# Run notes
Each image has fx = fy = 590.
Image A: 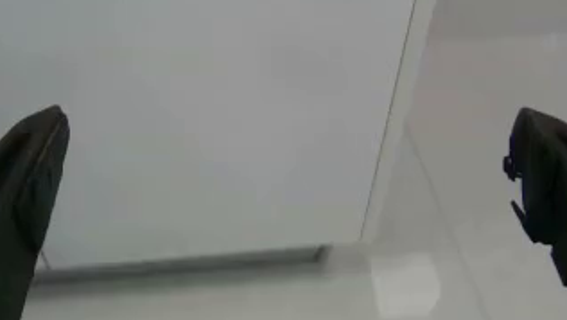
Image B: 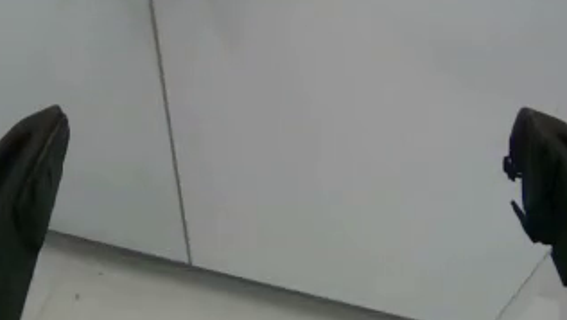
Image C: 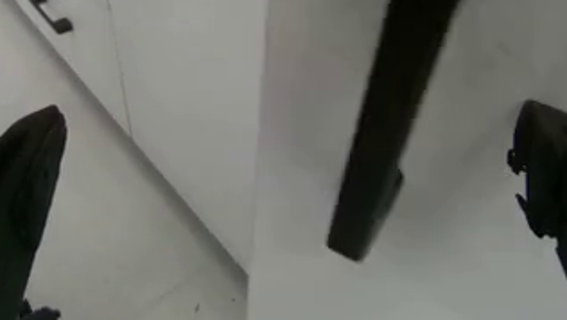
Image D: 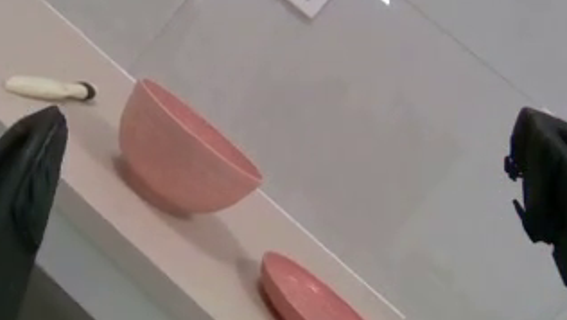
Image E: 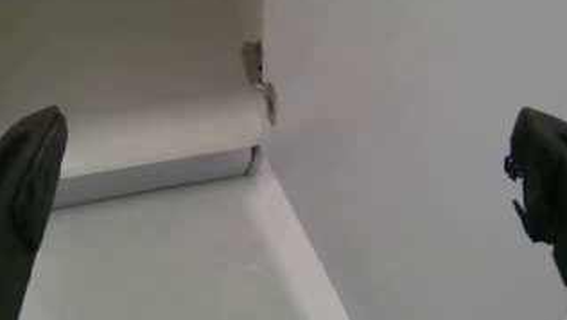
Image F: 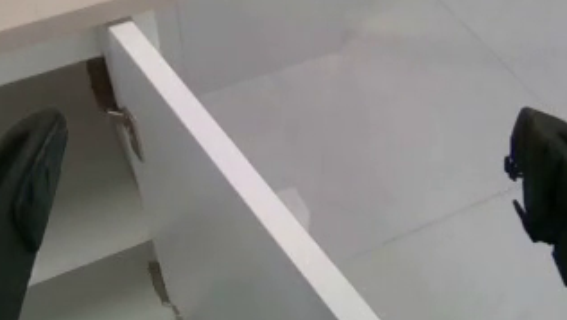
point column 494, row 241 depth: 110.2 cm.
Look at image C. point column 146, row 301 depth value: 73.8 cm.
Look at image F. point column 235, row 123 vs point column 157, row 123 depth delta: 84.9 cm.
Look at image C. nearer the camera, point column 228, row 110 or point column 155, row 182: Point column 228, row 110.
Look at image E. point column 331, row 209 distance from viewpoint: 56.3 cm.
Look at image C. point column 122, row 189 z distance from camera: 83.6 cm.
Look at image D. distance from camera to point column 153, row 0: 94.2 cm.
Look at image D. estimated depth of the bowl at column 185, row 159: 45.1 cm.
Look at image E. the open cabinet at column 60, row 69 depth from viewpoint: 75.2 cm.
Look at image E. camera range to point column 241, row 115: 72.0 cm.
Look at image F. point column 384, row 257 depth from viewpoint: 107.7 cm.
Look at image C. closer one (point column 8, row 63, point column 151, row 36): Point column 151, row 36.
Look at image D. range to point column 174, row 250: 42.8 cm.
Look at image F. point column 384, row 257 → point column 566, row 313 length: 32.0 cm.
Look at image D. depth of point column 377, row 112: 89.9 cm.
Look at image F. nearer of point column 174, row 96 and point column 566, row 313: Point column 174, row 96.
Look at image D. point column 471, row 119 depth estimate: 88.0 cm.
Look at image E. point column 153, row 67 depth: 75.8 cm.
